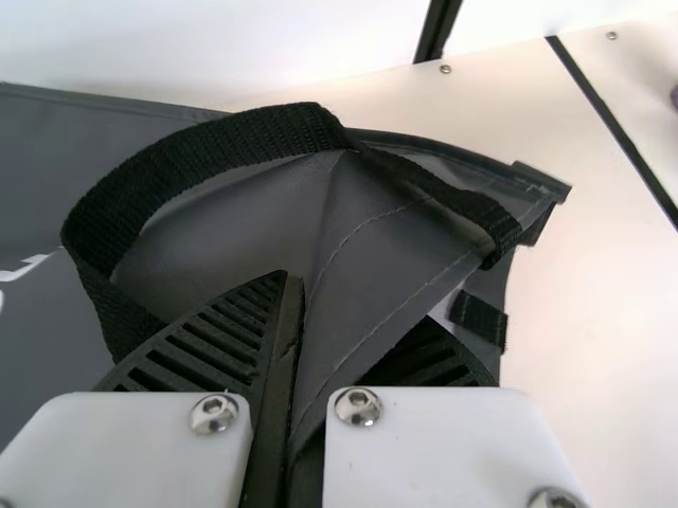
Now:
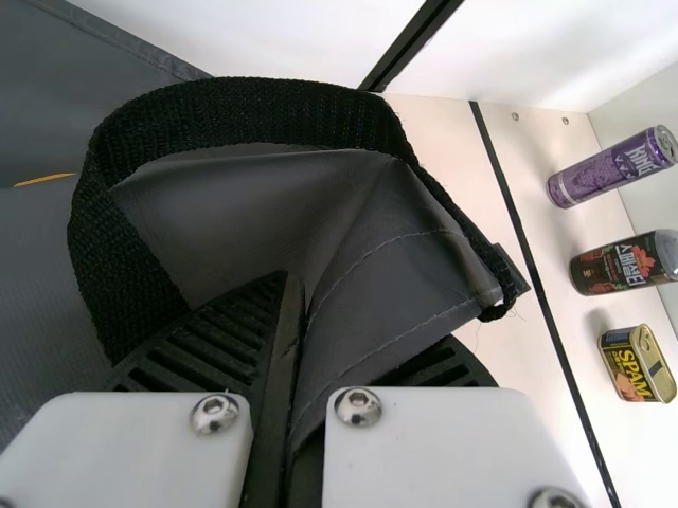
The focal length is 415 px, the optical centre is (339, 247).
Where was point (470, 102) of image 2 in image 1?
[547, 37]
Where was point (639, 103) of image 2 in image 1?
out of view
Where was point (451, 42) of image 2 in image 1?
out of view
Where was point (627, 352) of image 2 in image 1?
out of view
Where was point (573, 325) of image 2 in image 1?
out of view
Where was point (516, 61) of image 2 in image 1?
out of view
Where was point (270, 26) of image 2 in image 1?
[310, 30]
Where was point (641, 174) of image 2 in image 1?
out of view
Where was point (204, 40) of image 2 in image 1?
[262, 60]
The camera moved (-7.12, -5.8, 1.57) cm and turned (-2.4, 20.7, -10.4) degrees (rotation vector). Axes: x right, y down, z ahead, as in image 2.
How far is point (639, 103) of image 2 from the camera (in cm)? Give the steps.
In image 1: out of view, so can't triangulate
Depth ~ 68.2 cm
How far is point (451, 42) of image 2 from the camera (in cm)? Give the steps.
In image 1: out of view, so can't triangulate
Depth ~ 45.5 cm
